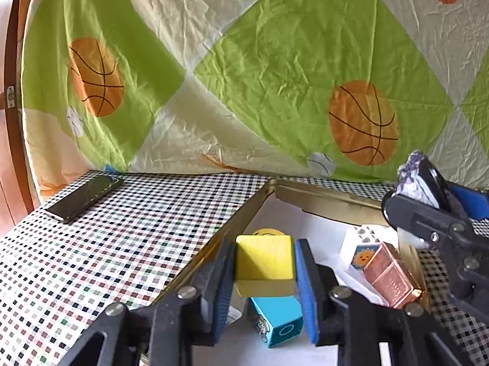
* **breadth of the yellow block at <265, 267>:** 0.026m.
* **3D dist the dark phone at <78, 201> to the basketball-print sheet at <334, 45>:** 0.506m.
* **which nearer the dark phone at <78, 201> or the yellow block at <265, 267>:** The yellow block.
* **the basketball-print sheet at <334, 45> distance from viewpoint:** 0.348m.
